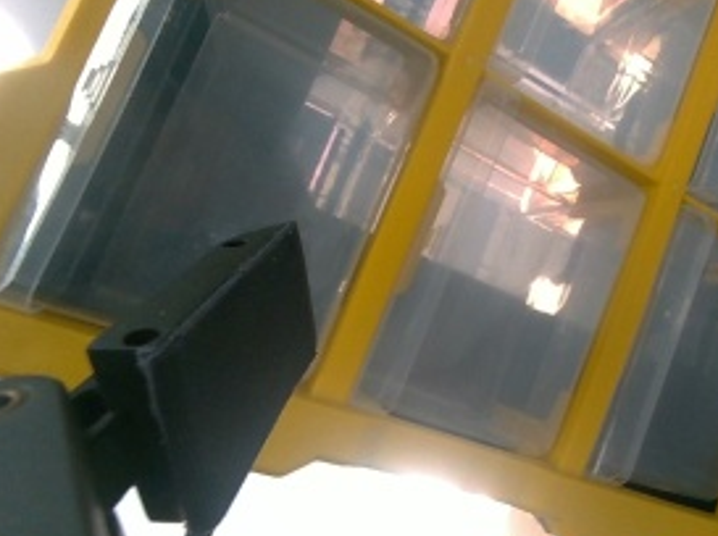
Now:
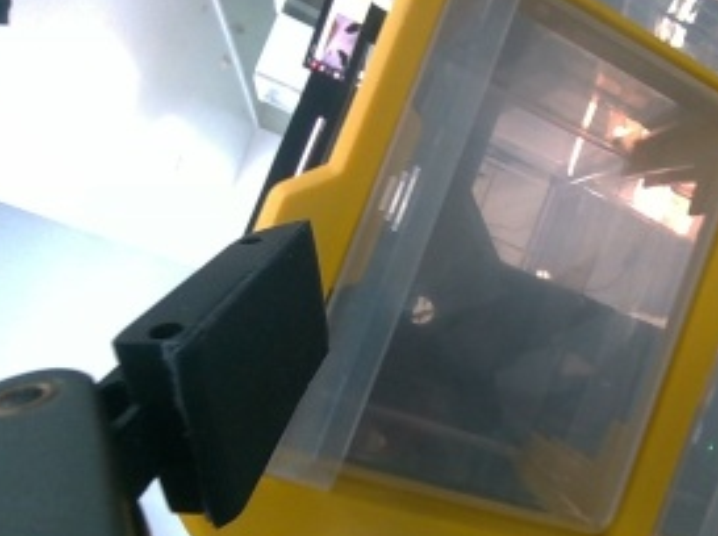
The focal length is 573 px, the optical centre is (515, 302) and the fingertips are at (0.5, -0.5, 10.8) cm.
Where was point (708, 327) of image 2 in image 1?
[400, 226]
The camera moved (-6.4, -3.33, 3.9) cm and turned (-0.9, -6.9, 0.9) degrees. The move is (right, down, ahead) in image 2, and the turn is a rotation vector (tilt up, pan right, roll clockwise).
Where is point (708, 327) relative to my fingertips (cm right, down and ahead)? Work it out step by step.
Match in image 1: (400, 226)
Lens distortion: small
Without the rotation = (400, 226) rotated by (0.9, 6.9, -0.9) degrees = (469, 219)
Shift in x = 469 - 708 = -239 px
Pixels from centre = 469 - 515 = -46 px
Depth = (focal length × move right - pixels from centre × move ahead) / shift = (573 × (-6.4) - (-46) × 3.9) / (-239) = (-3667.2 - (-179.4)) / (-239) = -3487.8 / (-239) = 14.6 cm
Right of the camera = (x - centre x) × depth / focal length = (708 - 515) × 14.6 / 573 = 4.9 cm
Down from the camera = (y - centre y) × depth / focal length = (327 - 302) × 14.6 / 573 = 0.6 cm
Offset = (right, down, depth) - fingertips = (4.9, 0.6, 14.6) - (0.5, -0.5, 10.8) = (4.4, 1.1, 3.8) cm
If I closed now, would that point be between the fingertips? no
